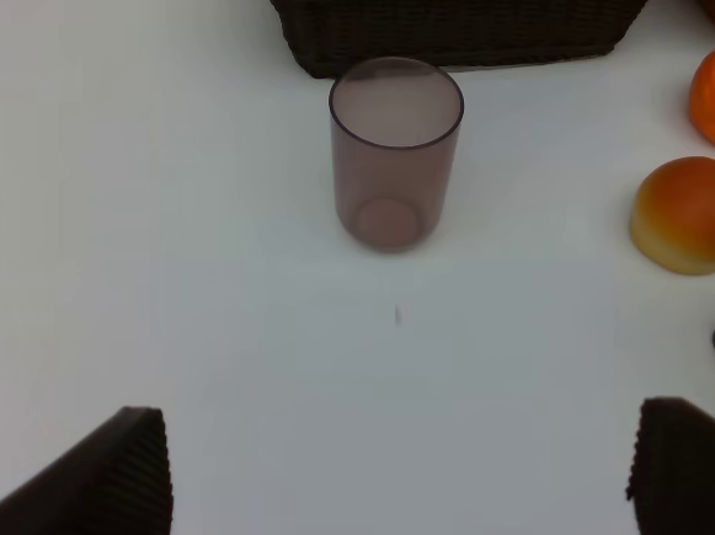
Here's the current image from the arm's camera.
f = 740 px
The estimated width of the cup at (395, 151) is 64 mm.
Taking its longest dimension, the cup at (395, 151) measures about 107 mm.
